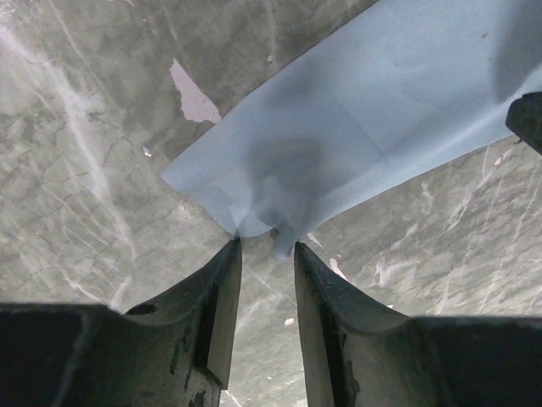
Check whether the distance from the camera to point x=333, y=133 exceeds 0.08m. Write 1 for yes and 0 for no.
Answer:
1
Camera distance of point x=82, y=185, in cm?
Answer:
About 12.5cm from the camera.
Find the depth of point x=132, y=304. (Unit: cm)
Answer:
Depth: 17.4cm.
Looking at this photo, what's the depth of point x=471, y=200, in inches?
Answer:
It's 5.9in away.
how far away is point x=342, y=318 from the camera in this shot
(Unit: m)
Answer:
I'd estimate 0.068m.
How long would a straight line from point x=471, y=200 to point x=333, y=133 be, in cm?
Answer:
Roughly 7.9cm.
